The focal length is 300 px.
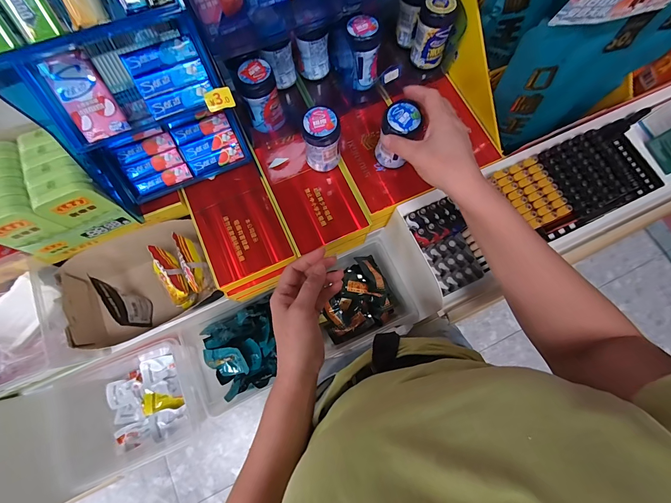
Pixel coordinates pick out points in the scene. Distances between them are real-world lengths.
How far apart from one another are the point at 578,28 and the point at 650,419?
0.398 metres

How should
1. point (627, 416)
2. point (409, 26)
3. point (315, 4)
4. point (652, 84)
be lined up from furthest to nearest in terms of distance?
point (652, 84), point (409, 26), point (315, 4), point (627, 416)

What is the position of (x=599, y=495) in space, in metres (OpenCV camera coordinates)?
(0.128, 0.118, 0.146)

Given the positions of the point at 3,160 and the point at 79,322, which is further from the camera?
the point at 79,322

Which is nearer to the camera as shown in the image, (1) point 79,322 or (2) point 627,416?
(2) point 627,416

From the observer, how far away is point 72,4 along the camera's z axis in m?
0.231

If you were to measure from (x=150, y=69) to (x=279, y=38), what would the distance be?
0.579ft

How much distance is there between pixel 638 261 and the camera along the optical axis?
1370 millimetres

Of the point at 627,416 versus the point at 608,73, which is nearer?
the point at 627,416

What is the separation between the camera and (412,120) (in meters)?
0.363

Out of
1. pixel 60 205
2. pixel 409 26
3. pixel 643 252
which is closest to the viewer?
pixel 60 205

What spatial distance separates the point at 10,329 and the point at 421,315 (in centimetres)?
59.4

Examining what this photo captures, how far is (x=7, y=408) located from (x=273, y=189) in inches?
18.59

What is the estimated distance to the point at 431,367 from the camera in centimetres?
31.2

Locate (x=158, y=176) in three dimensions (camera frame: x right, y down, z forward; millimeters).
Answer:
(-233, -99, 398)

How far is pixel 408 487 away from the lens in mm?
182

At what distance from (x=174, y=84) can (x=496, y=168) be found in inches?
17.11

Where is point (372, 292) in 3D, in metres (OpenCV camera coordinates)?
(0.068, 0.076, 0.559)

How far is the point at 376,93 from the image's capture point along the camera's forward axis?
45.4cm

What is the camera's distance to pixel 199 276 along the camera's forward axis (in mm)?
414

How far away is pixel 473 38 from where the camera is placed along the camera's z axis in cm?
41.0

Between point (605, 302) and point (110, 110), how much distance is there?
534mm

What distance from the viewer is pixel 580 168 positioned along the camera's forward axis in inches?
16.68
